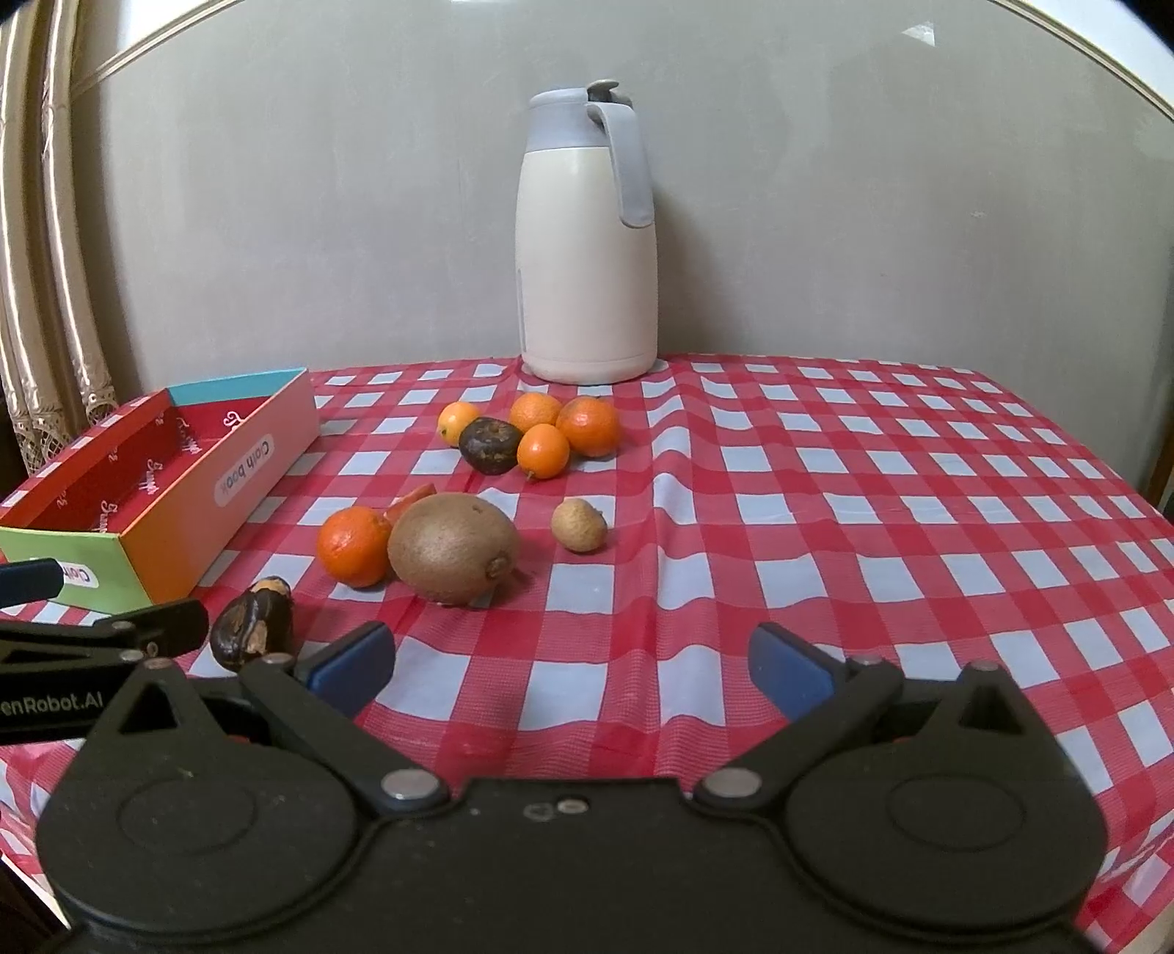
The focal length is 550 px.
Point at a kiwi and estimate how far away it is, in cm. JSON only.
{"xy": [450, 544], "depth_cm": 22.3}
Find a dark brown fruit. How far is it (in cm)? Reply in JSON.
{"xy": [491, 442], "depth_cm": 33.6}
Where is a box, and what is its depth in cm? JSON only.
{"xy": [108, 511], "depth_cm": 31.7}
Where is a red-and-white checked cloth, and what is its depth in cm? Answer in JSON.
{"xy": [902, 511], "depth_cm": 28.3}
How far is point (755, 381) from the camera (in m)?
0.471
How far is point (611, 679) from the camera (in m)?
0.198
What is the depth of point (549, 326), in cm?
45.1
